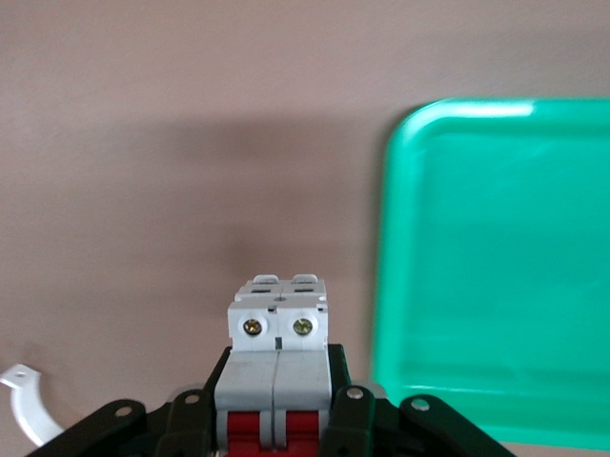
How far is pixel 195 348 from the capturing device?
334 millimetres

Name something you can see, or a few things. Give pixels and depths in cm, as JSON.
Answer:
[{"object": "green tray", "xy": [505, 267], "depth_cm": 28.3}, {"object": "breaker", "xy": [280, 334], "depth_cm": 13.6}]

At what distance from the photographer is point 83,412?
14.57 inches

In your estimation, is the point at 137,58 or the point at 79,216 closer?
the point at 137,58

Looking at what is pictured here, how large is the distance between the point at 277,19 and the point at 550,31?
17.8 centimetres

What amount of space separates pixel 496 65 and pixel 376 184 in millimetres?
111

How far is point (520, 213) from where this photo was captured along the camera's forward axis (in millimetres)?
271

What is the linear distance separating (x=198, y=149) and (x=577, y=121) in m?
0.26

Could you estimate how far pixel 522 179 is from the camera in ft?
0.86

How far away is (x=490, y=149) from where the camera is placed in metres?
0.26

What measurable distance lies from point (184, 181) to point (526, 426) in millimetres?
338

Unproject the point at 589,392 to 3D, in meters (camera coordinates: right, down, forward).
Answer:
(0.237, 0.137, 0.307)

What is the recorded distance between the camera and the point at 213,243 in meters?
0.30

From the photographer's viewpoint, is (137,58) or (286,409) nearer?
(286,409)

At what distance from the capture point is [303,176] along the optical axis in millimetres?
279

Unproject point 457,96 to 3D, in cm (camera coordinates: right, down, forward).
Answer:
(10.3, -9.2, 25.1)

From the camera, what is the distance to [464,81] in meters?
0.25
